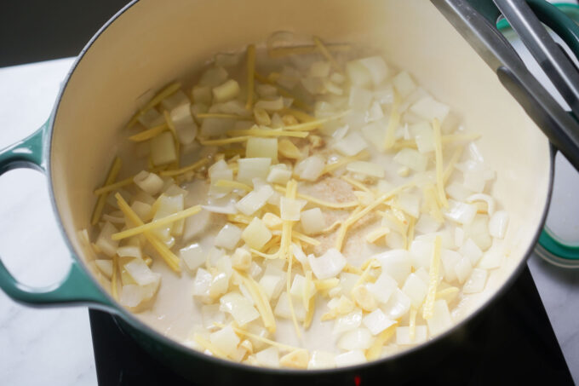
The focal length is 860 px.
how far the translucent onion piece located at 327,264 from the spot at 300,149
Use cm. Answer: Roughly 6.7 centimetres.
Next, the distance between the chopped onion located at 184,123 and the spot at 221,123. Use cm. Answer: Roughly 1.8 centimetres.
Now find how far the spot at 157,153 is from the spot at 255,84. Use cm. Answer: Roughly 6.4 centimetres.
I want to know how far the chopped onion located at 184,123 is from the camera. Use cm. Answer: Roughly 41.7 centimetres.
how far away is the translucent onion piece located at 327,264 from the camera in this shot
Use cm. Answer: Roughly 37.5 centimetres.
How far does the spot at 157,153 lie from the point of view of this shot (cm)? Answer: Roughly 40.6 centimetres.
does the spot at 300,149 exceed 80 centimetres in distance from the camera
Reply YES or NO. Answer: NO.
What's the depth to the spot at 221,123 (cm)? Answer: Roughly 41.8 centimetres.
